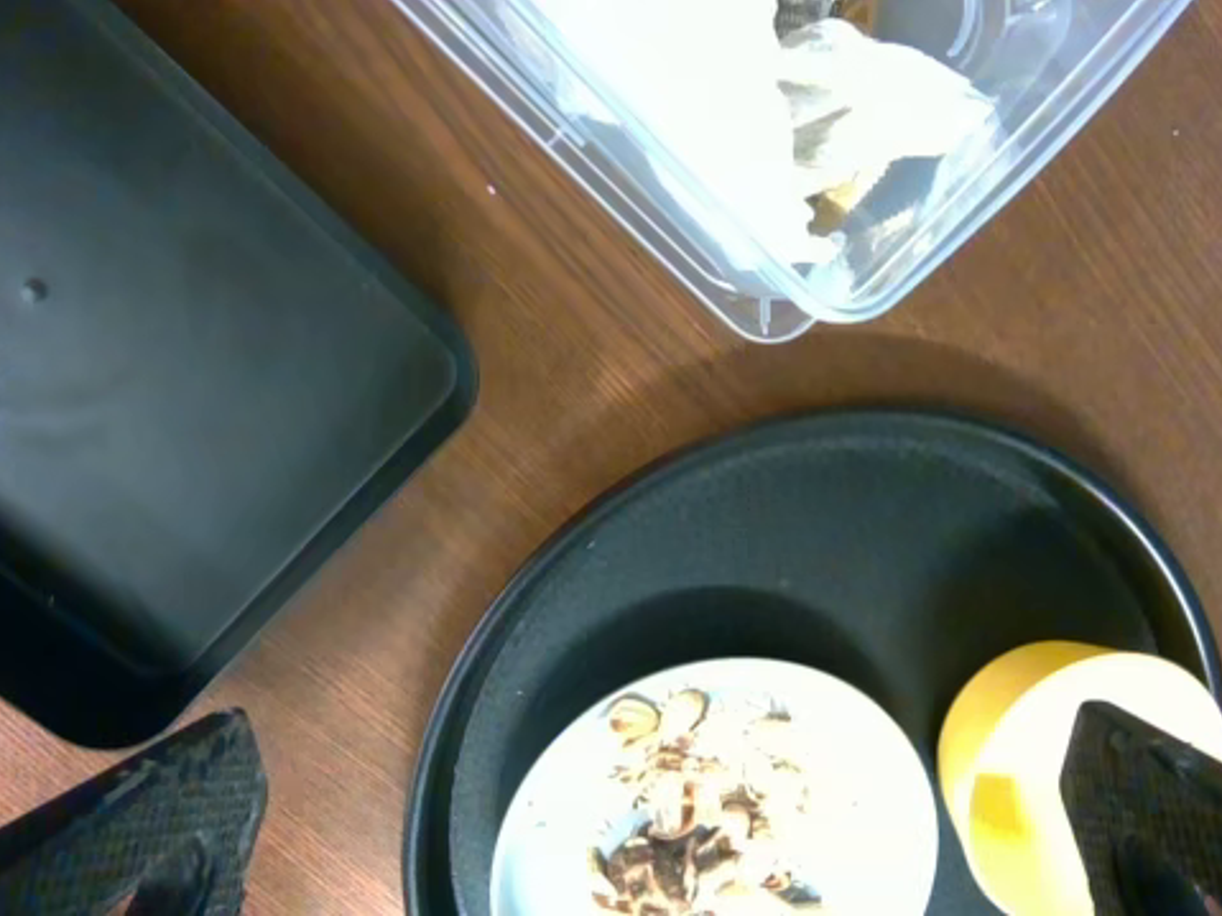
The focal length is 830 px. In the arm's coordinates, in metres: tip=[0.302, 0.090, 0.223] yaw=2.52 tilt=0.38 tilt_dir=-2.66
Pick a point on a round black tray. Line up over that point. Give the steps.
Round black tray: pixel (863, 544)
Going straight down, the gripper lands at: (563, 474)
Gap right in the picture: about 0.125 m
Gap up in the picture: about -0.031 m
Picture right, in the arm's axes = (cos(yaw), sin(yaw)) = (cos(2.52), sin(2.52)) = (-0.813, 0.582)
Picture up, in the arm's axes = (-sin(yaw), cos(yaw)) = (-0.582, -0.813)
Move = gap right * picture right + gap up * picture up = 0.125 * (-0.813, 0.582) + (-0.031) * (-0.582, -0.813) = (-0.084, 0.098) m
New position = tip + move = (0.302, 0.090) + (-0.084, 0.098) = (0.218, 0.188) m
Length of the move = sqrt((-0.084)^2 + 0.098^2) = 0.129 m
Lined up already (within 0.02 m)? 0.129 >= 0.02, so no
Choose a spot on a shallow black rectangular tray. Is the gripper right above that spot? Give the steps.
Shallow black rectangular tray: pixel (167, 381)
Going straight down, the gripper lands at: (563, 474)
Gap right in the picture: about -0.140 m
Gap up in the picture: about 0.035 m
Picture right, in the arm's axes = (cos(yaw), sin(yaw)) = (cos(2.52), sin(2.52)) = (-0.813, 0.582)
Picture up, in the arm's axes = (-sin(yaw), cos(yaw)) = (-0.582, -0.813)
Move = gap right * picture right + gap up * picture up = -0.140 * (-0.813, 0.582) + 0.035 * (-0.582, -0.813) = (0.093, -0.110) m
New position = tip + move = (0.302, 0.090) + (0.093, -0.110) = (0.395, -0.020) m
Length of the move = sqrt(0.093^2 + (-0.110)^2) = 0.144 m
Lined up (within 0.02 m)? 0.144 >= 0.02, so no
